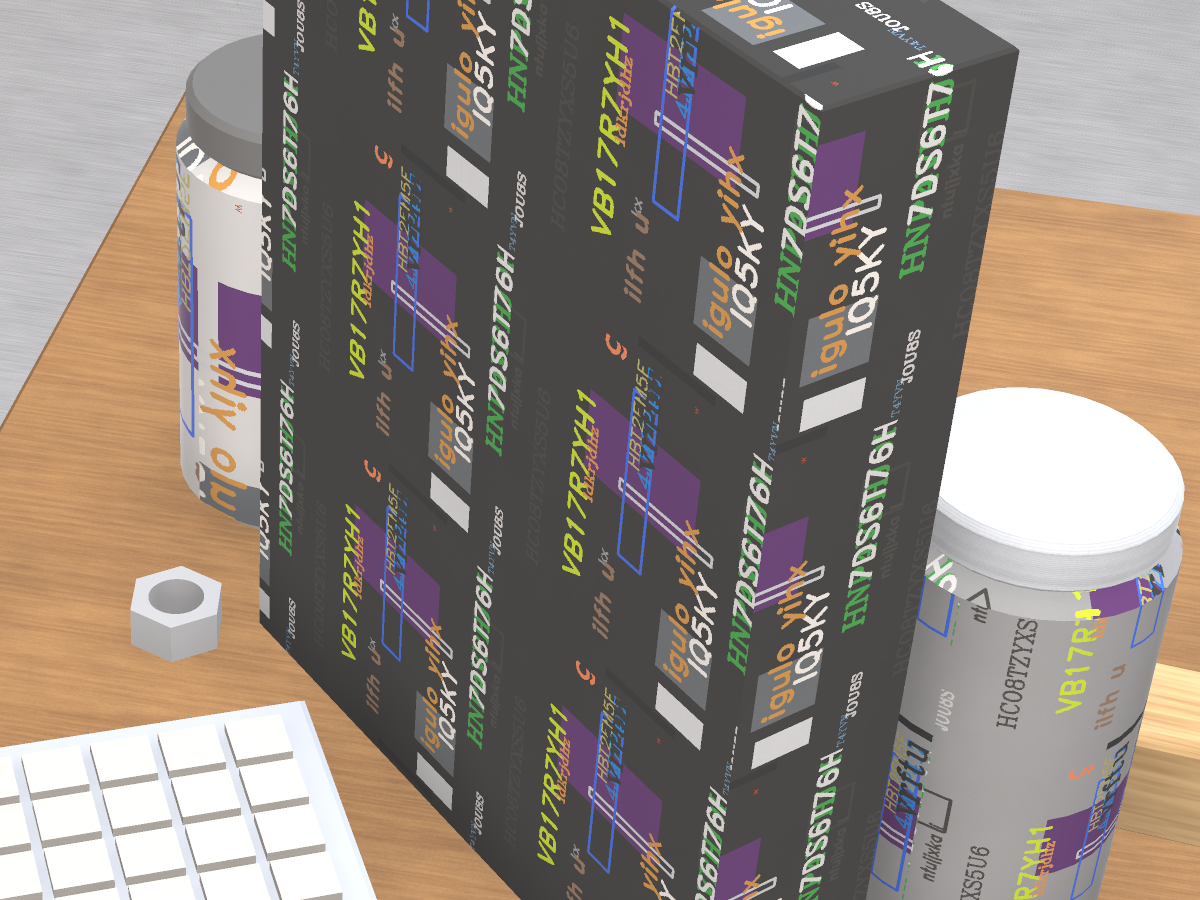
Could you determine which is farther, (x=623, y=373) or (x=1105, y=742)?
(x=1105, y=742)

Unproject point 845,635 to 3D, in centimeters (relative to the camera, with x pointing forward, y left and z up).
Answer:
(66.7, -5.8, -4.4)

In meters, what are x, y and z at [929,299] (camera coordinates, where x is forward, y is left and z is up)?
(0.619, -0.072, 0.033)

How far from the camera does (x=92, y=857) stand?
0.756 metres

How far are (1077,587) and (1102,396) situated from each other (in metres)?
0.319

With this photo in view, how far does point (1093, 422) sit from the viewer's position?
728mm

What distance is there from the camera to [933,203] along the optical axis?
60.2cm

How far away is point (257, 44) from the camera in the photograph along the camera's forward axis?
861 mm

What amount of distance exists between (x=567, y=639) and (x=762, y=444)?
11.6 centimetres

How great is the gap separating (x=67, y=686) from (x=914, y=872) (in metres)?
0.258

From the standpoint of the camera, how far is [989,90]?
0.593 meters

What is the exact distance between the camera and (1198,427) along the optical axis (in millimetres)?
989

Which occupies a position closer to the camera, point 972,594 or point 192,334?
point 972,594

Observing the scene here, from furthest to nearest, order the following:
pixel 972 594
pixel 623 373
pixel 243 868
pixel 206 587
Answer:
1. pixel 206 587
2. pixel 243 868
3. pixel 972 594
4. pixel 623 373

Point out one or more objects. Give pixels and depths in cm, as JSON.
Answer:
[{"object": "nut", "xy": [176, 613], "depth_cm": 86.6}]

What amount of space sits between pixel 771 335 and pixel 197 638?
30.2 centimetres

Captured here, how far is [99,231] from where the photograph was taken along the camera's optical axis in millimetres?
2290

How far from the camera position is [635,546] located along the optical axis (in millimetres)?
672
